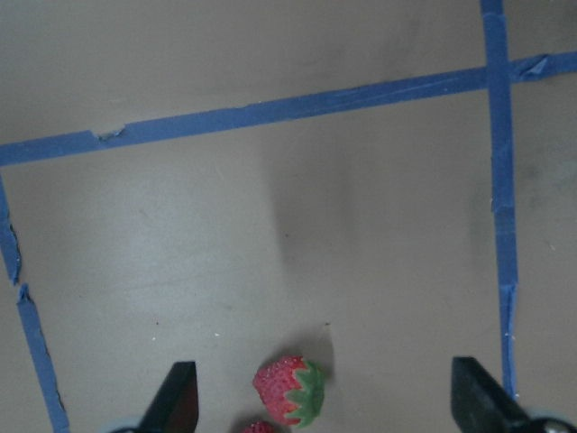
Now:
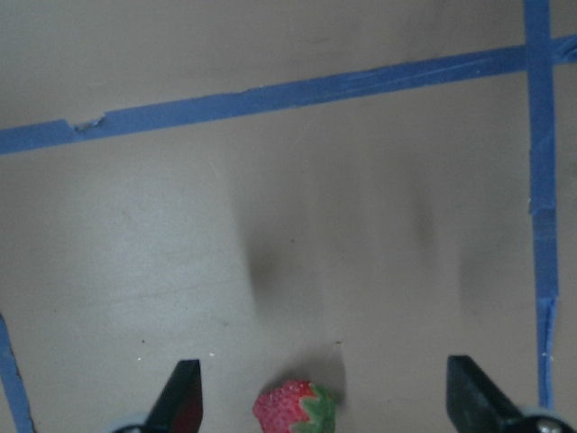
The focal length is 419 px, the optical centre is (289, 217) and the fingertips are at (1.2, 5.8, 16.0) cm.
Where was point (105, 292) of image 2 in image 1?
[124, 280]
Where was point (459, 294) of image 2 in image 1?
[432, 282]
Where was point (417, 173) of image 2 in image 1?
[395, 177]
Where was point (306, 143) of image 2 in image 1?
[298, 151]
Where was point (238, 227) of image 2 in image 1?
[240, 224]
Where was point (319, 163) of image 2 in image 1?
[309, 168]
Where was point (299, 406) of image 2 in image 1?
[292, 377]
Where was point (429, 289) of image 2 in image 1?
[406, 277]
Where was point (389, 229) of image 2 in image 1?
[370, 225]
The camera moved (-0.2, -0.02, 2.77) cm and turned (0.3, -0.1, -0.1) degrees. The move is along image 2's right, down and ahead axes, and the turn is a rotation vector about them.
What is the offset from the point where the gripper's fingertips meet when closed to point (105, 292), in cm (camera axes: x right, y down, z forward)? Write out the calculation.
Same point in image 1: (124, 280)
Lens distortion: small
Corrected for the turn = (124, 280) rotated by (-0.3, 0.1, 0.1) degrees = (125, 282)
Disparity in x = 125 - 105 = 20 px
Pixels from centre = 125 - 289 = -164 px
Depth = (focal length * move right - pixels from centre * move ahead) / disparity = (419 * (-0.2) - (-164) * 2.77) / 20 = (-83.8 - (-454.28)) / 20 = 370.48 / 20 = 18.5 cm
Right of the camera = (x - centre x) * depth / focal length = (105 - 289) * 18.5 / 419 = -8.1 cm
Down from the camera = (y - centre y) * depth / focal length = (292 - 217) * 18.5 / 419 = 3.3 cm
From the fingertips = (right, down, depth) - fingertips = (-8.1, 3.3, 18.5) - (1.2, 5.8, 16.0) = (-9.3, -2.5, 2.5) cm
Between the fingers? no
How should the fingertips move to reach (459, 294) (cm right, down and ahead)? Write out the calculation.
Same point in image 1: (432, 282)
Lens distortion: small
Corrected for the turn = (432, 282) rotated by (-0.3, 0.1, 0.1) degrees = (433, 285)
Disparity in x = 433 - 459 = -26 px
Pixels from centre = 433 - 289 = 144 px
Depth = (focal length * move right - pixels from centre * move ahead) / disparity = (419 * (-0.2) - 144 * 2.77) / (-26) = (-83.8 - 398.88) / (-26) = -482.68 / (-26) = 18.6 cm
Right of the camera = (x - centre x) * depth / focal length = (459 - 289) * 18.6 / 419 = 7.5 cm
Down from the camera = (y - centre y) * depth / focal length = (294 - 217) * 18.6 / 419 = 3.4 cm
From the fingertips = (right, down, depth) - fingertips = (7.5, 3.4, 18.6) - (1.2, 5.8, 16.0) = (6.3, -2.4, 2.6) cm
Between the fingers? no
